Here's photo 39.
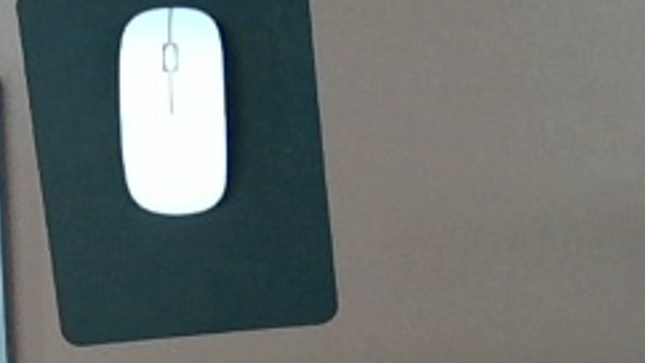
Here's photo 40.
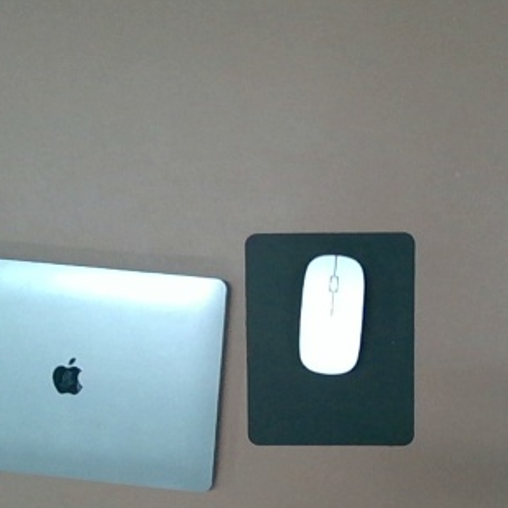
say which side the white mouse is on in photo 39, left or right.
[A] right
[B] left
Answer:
[B] left
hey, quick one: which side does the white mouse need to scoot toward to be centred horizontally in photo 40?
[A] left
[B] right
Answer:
[A] left
